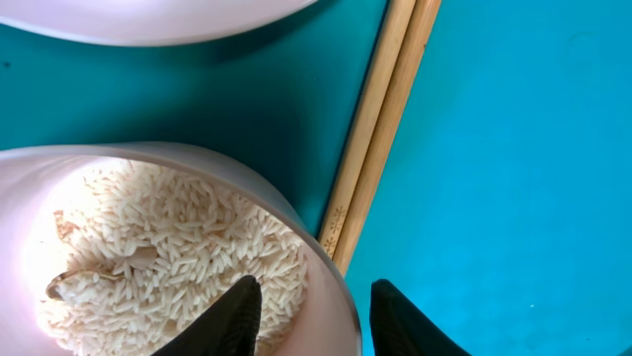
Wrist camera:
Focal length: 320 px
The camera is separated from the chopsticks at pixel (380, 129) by 4.3 in.
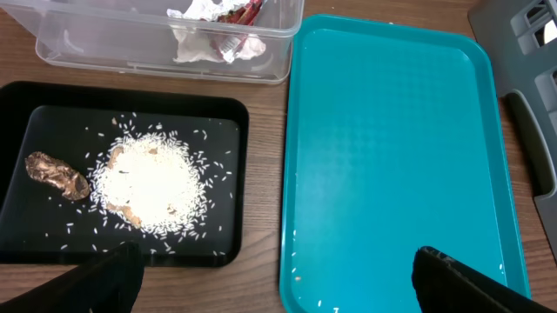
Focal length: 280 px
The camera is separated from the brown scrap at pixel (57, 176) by 11.5 in.
